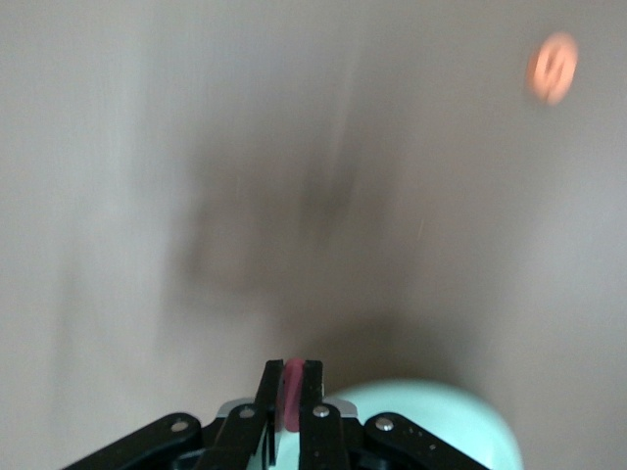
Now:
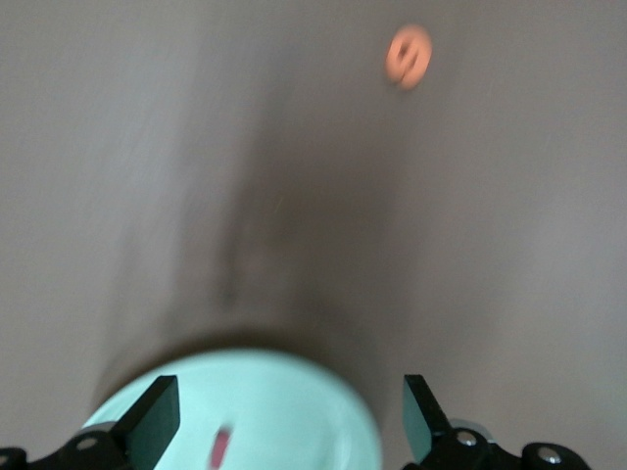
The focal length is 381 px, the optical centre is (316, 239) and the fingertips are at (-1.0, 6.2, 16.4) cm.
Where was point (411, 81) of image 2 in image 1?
[556, 98]
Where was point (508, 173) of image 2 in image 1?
out of view
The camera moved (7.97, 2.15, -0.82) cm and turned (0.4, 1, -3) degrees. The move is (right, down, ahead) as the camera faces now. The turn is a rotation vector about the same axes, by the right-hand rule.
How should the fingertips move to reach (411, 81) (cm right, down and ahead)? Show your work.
Same point in image 1: (556, 98)
Lens distortion: small
Without the rotation = (556, 98) rotated by (-0.4, -1, 3) degrees = (553, 115)
Parallax in x = 553 - 411 = 142 px
Pixels from centre = 553 - 316 = 237 px
Depth = (focal length * move right - pixels from centre * move ahead) / parallax = (381 * 7.97 - 237 * (-0.82)) / 142 = (3036.57 - (-194.34)) / 142 = 3230.91 / 142 = 22.8 cm
Right of the camera = (x - centre x) * depth / focal length = (411 - 316) * 22.8 / 381 = 5.7 cm
Down from the camera = (y - centre y) * depth / focal length = (81 - 239) * 22.8 / 381 = -9.5 cm
From the fingertips = (right, down, depth) - fingertips = (5.7, -9.5, 22.8) - (-1.0, 6.2, 16.4) = (6.7, -15.7, 6.4) cm
Would closing now pinch that exact spot? no
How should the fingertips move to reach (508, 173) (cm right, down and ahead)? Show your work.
Same point in image 1: out of view, so can't triangulate
Depth ~ 25.3 cm
Right of the camera ~ 12.9 cm
Down from the camera ~ -4.4 cm
From the fingertips = (right, down, depth) - fingertips = (12.9, -4.4, 25.3) - (-1.0, 6.2, 16.4) = (13.9, -10.6, 8.9) cm
Would closing now pinch that exact spot? no
